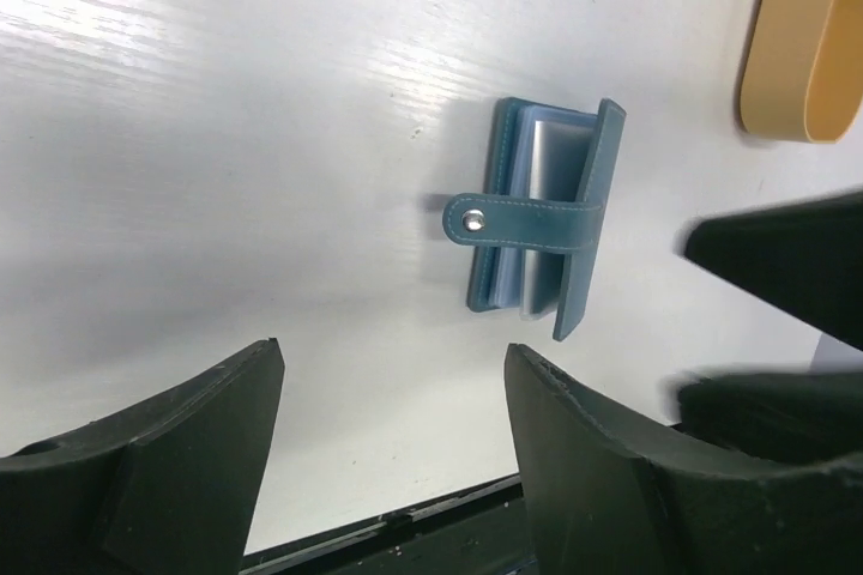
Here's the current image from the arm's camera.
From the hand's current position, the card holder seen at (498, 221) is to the right.
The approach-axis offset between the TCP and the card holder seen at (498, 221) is 3.1 inches.
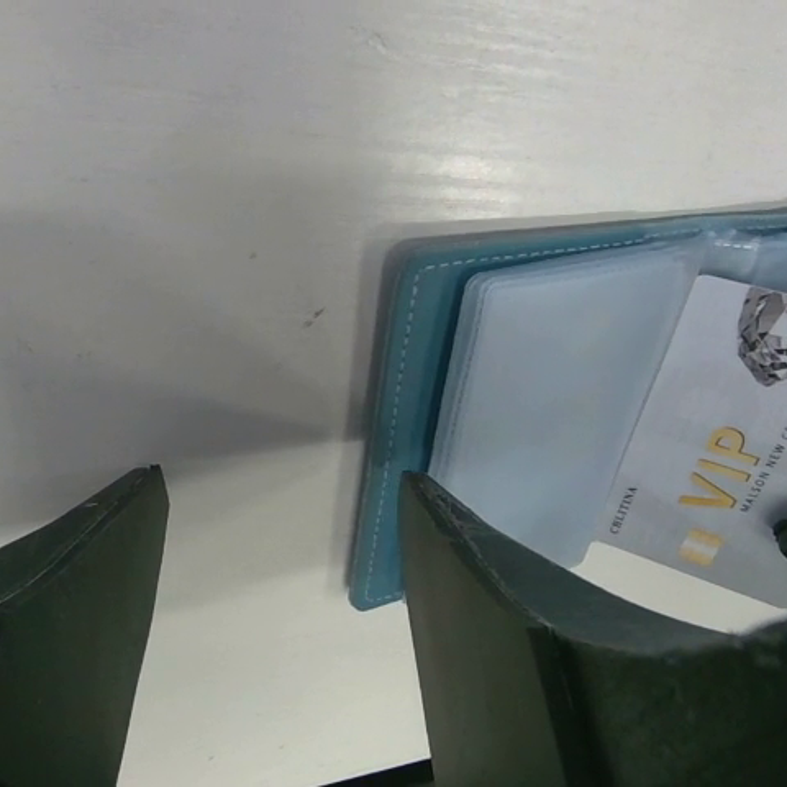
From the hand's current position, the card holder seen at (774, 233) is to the right.
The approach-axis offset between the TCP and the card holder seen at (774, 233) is 2.0 inches.
